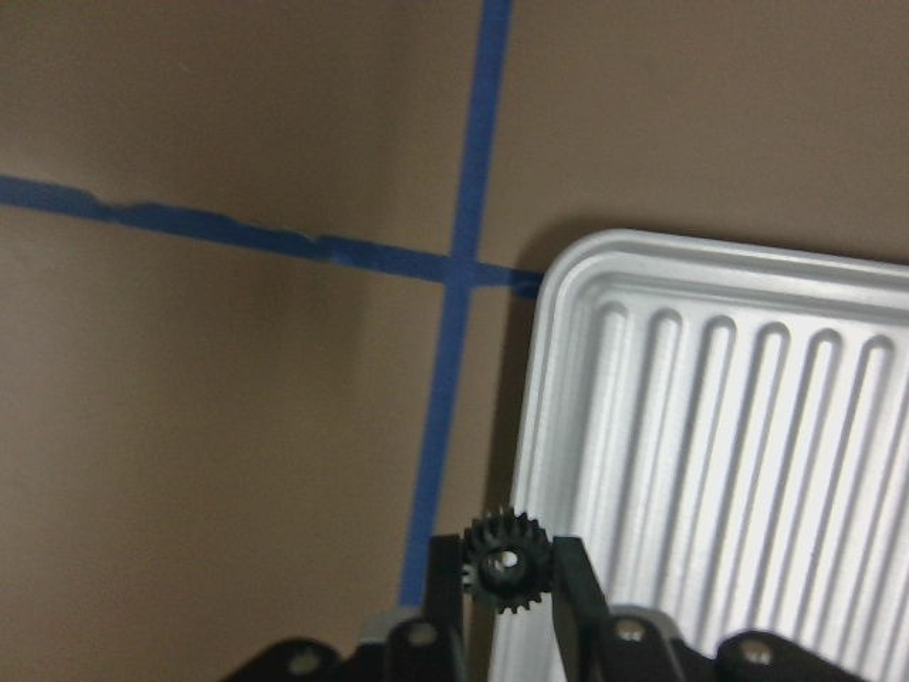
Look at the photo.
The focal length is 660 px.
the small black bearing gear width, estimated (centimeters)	2.0
